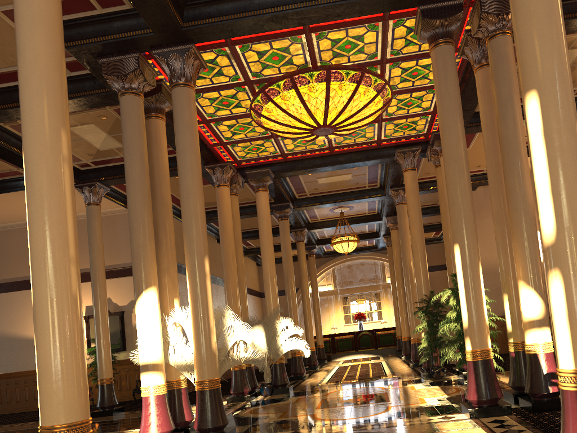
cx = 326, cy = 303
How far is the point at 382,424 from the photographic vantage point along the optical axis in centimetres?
702

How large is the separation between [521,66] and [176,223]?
1467cm

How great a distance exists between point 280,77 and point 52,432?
24.3ft

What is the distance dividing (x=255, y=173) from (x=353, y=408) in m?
7.12

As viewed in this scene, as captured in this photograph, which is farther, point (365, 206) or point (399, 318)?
point (399, 318)

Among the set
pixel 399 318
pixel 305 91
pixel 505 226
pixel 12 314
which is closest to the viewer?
pixel 505 226

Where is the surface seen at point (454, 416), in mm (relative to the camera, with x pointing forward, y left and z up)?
(6996, -1841, -1606)

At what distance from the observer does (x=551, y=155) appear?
3.51 m

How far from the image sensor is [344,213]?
65.8 ft

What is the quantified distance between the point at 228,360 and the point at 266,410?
2.51m

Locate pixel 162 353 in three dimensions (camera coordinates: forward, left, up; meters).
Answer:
(7.35, 2.46, -0.74)

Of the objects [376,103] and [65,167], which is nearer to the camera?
[65,167]

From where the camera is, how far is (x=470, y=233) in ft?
22.6

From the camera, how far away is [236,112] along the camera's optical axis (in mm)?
10204

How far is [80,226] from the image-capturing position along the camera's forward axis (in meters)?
16.3

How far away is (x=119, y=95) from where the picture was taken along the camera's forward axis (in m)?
7.49

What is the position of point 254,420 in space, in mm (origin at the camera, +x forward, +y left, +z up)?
(8677, 1248, -2072)

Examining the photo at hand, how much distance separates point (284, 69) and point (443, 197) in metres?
5.54

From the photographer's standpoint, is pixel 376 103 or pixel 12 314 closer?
pixel 376 103

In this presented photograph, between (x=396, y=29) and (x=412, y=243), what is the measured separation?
18.4ft

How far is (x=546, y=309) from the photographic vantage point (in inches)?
268

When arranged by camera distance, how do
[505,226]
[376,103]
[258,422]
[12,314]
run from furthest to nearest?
[12,314]
[376,103]
[258,422]
[505,226]

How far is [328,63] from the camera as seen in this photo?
8761 mm
